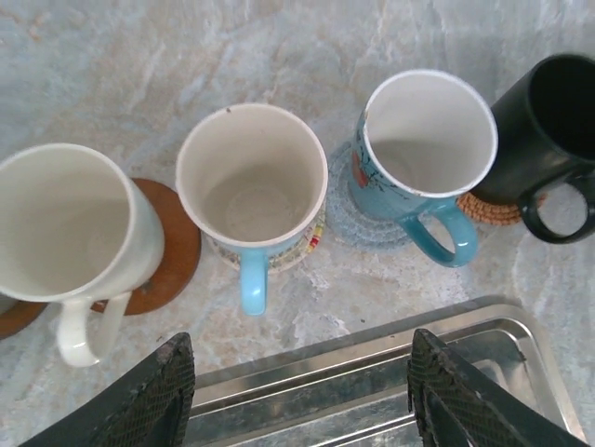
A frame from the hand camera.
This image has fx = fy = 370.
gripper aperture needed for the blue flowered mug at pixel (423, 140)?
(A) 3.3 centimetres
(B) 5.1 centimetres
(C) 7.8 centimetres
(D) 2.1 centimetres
C
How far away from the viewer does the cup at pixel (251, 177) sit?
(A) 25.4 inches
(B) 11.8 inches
B
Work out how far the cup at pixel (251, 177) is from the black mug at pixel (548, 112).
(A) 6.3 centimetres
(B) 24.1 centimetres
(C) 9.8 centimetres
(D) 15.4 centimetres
B
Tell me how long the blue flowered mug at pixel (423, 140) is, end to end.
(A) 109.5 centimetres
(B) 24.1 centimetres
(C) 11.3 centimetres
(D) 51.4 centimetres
C
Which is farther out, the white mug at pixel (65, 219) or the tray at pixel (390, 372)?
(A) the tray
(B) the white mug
A
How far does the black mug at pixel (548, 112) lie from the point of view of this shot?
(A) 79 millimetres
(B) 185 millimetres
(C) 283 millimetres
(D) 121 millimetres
C
